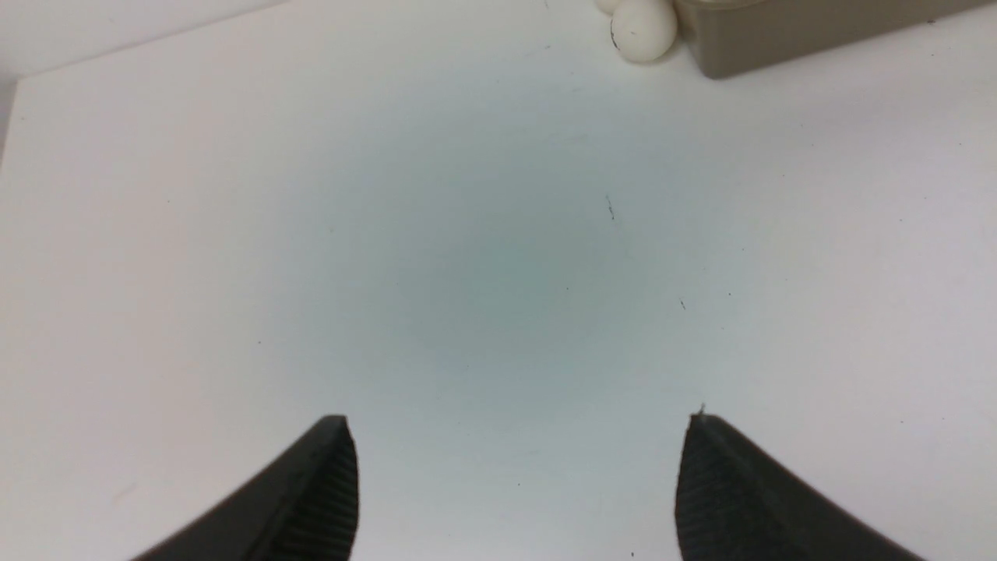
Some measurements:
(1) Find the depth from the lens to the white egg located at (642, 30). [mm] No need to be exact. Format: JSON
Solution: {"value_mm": 411}
